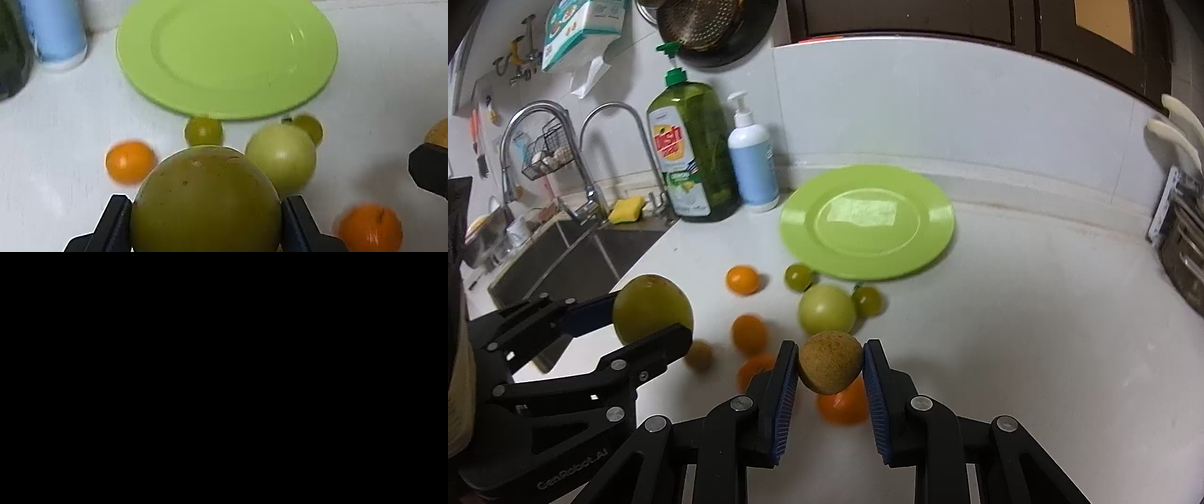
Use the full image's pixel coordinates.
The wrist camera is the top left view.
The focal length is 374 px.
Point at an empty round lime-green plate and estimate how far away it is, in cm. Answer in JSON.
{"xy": [289, 86], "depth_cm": 32.5}
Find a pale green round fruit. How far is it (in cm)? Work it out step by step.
Position in the image: (282, 158)
Opposite edges: (262, 127), (308, 182)
Size in pixels = √((308 − 262)² + (182 − 127)²) = 72 px
True size ≈ 4.7 cm
Depth = focal length × true size ÷ size in pixels = 374 × 4.7 ÷ 72 = 24.4 cm
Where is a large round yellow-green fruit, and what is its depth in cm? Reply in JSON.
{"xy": [206, 222], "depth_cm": 9.4}
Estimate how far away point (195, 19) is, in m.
0.404
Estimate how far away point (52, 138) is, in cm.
30.4
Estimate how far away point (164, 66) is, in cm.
35.0
